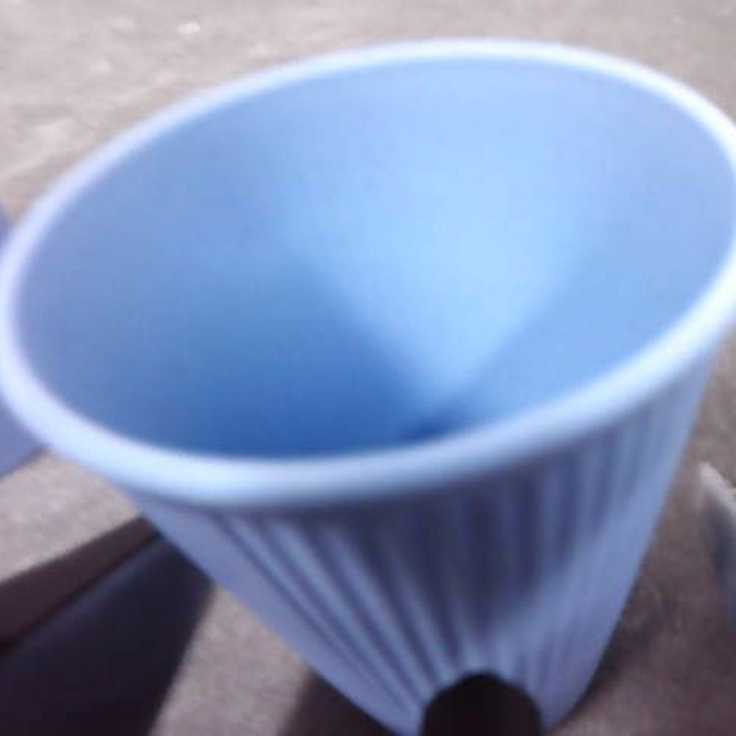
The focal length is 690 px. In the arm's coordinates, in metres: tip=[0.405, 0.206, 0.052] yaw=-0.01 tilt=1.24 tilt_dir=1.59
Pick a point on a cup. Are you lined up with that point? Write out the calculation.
Cup: pixel (397, 305)
Where the gripper would land if lowered vertically: (479, 594)
Gap right in the image ~ -0.012 m
Gap up in the image ~ 0.024 m
Image right, in the arm's axes = (cos(yaw), sin(yaw)) = (cos(-0.01), sin(-0.01)) = (1.000, -0.010)
Image up, in the arm's axes = (-sin(yaw), cos(yaw)) = (0.010, 1.000)
Move = gap right * image right + gap up * image up = -0.012 * (1.000, -0.010) + 0.024 * (0.010, 1.000) = (-0.012, 0.024) m
Goal = tip + move = (0.405, 0.206) + (-0.012, 0.024) = (0.393, 0.230) m
Length of the move = sqrt((-0.012)**2 + 0.024**2) = 0.027 m
Lined up (within 0.02 m)? 0.027 >= 0.02, so no
